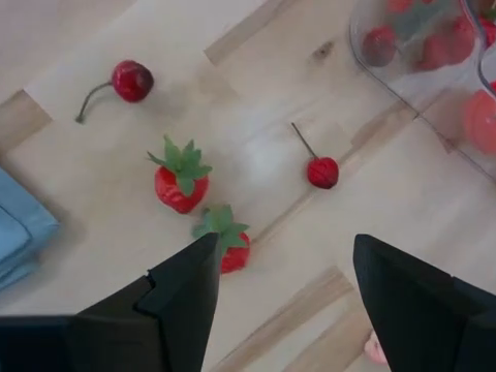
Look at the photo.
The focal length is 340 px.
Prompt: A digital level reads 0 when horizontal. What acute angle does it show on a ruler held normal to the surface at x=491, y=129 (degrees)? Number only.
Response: 9

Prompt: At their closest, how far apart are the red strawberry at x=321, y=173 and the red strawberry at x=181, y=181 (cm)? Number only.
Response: 7

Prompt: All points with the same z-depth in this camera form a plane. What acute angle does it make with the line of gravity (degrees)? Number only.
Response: 74

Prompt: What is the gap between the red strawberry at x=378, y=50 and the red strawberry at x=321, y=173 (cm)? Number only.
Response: 7

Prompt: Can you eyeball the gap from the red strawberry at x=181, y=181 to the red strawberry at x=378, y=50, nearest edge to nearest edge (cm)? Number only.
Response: 14

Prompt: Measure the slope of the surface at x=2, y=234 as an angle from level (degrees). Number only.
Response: 10

